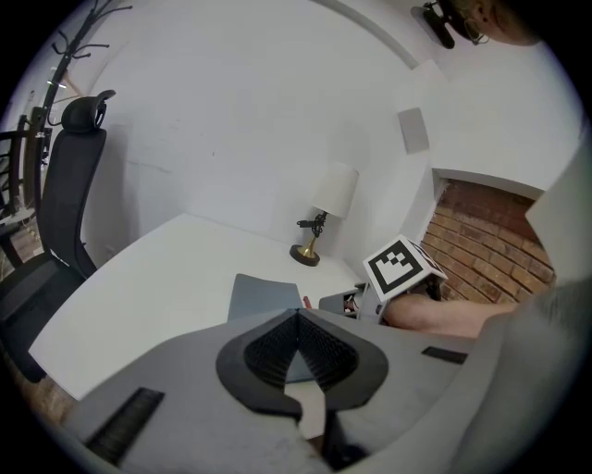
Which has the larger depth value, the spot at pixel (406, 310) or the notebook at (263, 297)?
notebook at (263, 297)
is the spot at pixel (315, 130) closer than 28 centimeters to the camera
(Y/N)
N
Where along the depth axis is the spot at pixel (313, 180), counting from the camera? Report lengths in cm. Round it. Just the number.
58
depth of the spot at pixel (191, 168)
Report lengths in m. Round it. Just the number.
0.45
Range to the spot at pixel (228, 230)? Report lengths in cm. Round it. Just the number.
54
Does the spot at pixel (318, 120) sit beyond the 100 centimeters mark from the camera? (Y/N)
N
